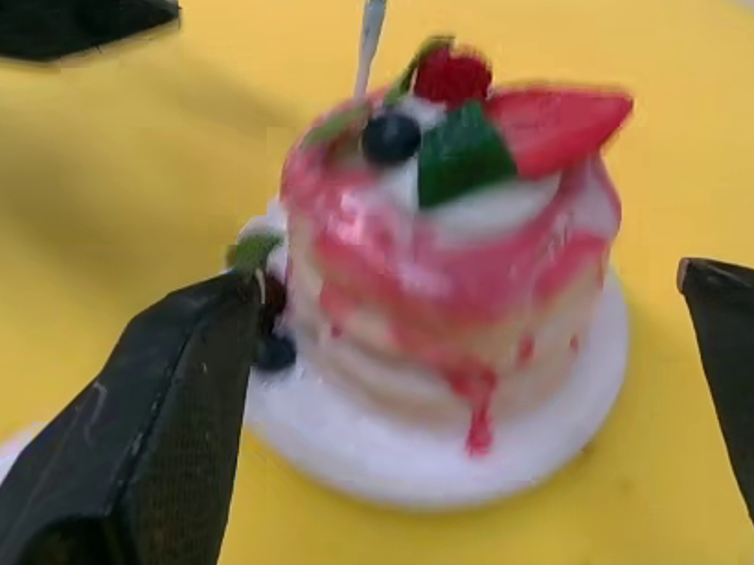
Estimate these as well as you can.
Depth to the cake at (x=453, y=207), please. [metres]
0.164 metres.
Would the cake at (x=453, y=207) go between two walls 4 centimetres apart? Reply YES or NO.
NO.
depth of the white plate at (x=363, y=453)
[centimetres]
18.7 centimetres.
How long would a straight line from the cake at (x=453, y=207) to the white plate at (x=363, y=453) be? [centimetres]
7.1 centimetres.
